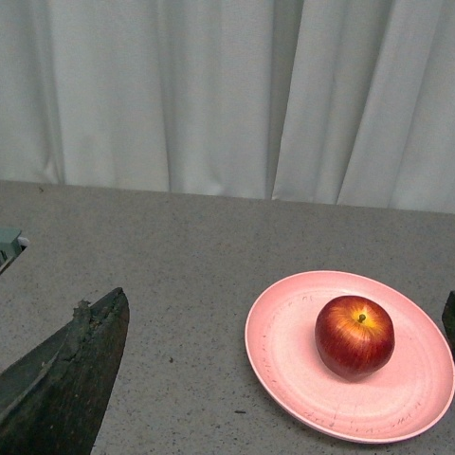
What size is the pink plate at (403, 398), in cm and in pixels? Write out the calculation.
True size: about 22.1 cm
Opposite edges: (252, 308), (448, 406)
Apparent size = sqrt((448 - 252)^2 + (406 - 308)^2) = 219 px
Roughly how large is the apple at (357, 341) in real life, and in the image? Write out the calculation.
True size: about 8.0 cm
Opposite edges: (335, 297), (373, 372)
Apparent size = sqrt((373 - 335)^2 + (372 - 297)^2) = 84 px
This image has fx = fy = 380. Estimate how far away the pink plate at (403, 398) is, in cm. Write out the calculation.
Depth = focal length * true size / apparent size = 380 * 22.1 / 219 = 38.3 cm
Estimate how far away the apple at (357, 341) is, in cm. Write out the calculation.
Depth = focal length * true size / apparent size = 380 * 8.0 / 84 = 36.2 cm
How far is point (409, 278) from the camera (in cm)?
55.9
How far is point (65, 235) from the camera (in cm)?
60.0
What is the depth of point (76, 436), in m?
0.076
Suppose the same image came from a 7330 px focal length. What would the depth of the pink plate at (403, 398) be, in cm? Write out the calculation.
Depth = focal length * true size / apparent size = 7330 * 22.1 / 219 = 739.7 cm
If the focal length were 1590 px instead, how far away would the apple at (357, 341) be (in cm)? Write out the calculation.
Depth = focal length * true size / apparent size = 1590 * 8.0 / 84 = 151.4 cm
